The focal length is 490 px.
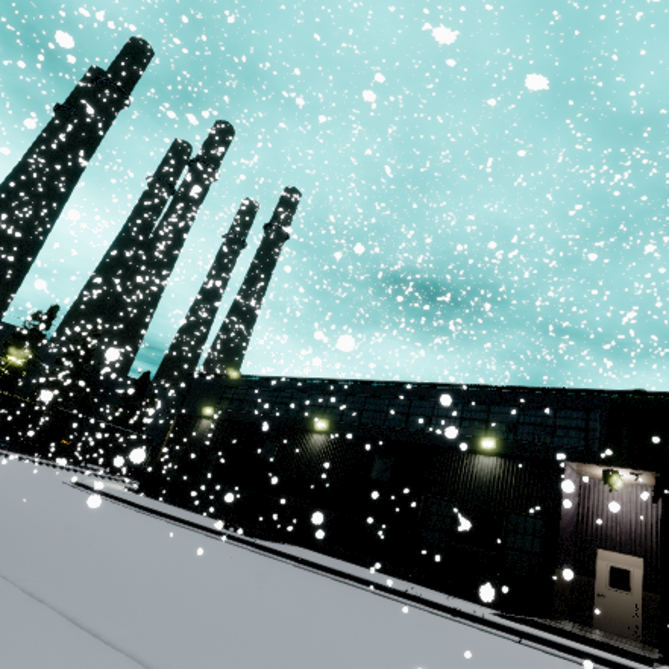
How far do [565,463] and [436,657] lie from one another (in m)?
10.5

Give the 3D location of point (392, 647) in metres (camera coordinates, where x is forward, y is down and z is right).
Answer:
(8.24, 5.24, 1.03)

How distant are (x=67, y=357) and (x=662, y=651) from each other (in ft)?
222

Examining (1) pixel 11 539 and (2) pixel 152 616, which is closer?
(2) pixel 152 616

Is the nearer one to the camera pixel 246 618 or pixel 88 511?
pixel 246 618

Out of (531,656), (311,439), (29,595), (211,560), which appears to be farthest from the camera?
(311,439)

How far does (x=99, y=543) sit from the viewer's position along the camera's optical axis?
1150cm

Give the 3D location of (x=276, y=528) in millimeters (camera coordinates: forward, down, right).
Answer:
(23680, 9152, -2498)

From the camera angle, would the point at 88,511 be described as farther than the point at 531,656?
Yes

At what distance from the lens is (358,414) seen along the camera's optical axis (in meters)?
23.8

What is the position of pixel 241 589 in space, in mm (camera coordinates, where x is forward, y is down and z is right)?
(10148, 5076, -1742)

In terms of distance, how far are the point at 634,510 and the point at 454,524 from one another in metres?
6.46

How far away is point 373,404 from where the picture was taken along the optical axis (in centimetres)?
2348

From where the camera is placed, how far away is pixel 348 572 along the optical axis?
15.9 meters

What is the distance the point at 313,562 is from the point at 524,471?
8116mm

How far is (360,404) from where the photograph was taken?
78.8 ft

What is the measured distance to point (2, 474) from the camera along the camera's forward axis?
24160 mm

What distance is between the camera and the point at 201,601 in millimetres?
8215

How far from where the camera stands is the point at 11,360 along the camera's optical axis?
2348 inches

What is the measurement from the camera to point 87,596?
689 cm

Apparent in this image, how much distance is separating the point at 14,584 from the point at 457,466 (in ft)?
53.1

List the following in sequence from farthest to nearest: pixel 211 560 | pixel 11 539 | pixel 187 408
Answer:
pixel 187 408 → pixel 211 560 → pixel 11 539

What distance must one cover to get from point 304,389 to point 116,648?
2248cm
